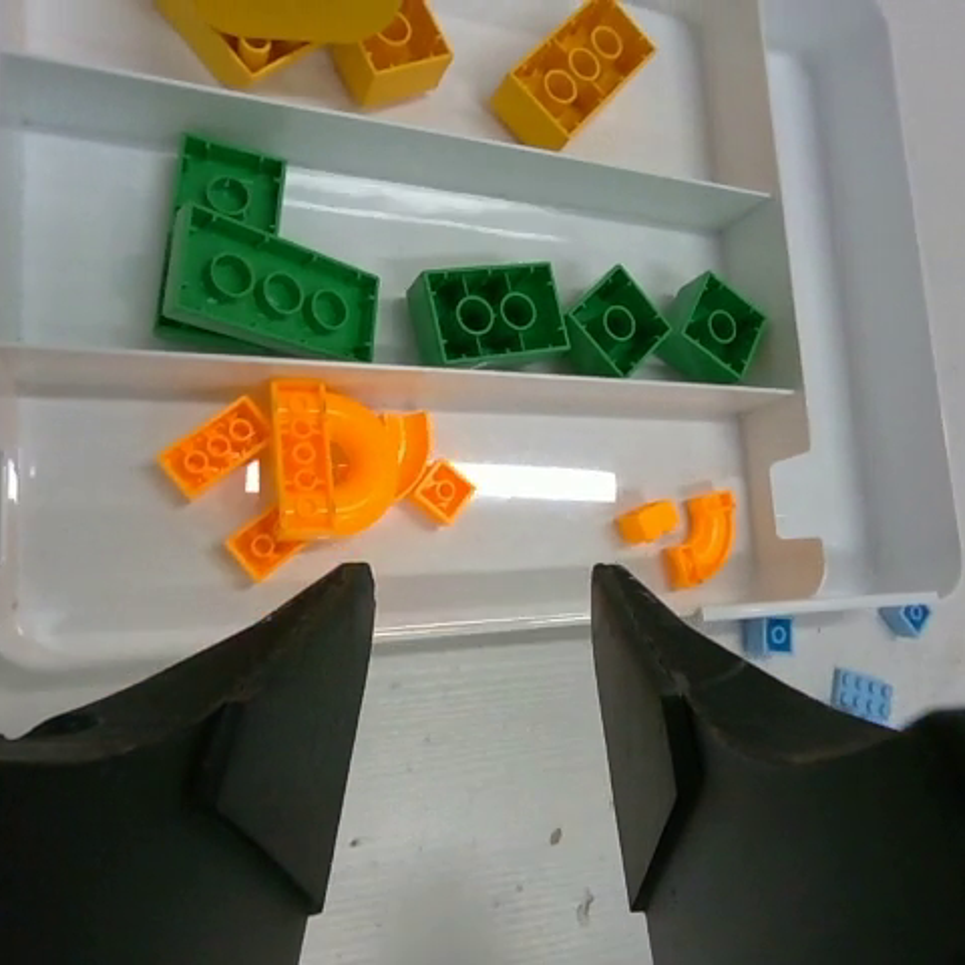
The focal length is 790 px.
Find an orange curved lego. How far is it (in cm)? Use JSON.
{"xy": [694, 561], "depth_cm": 29.5}
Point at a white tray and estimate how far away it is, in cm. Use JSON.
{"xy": [676, 185], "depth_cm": 29.3}
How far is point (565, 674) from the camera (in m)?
0.281
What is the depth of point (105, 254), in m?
0.233
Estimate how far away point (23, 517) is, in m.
0.215
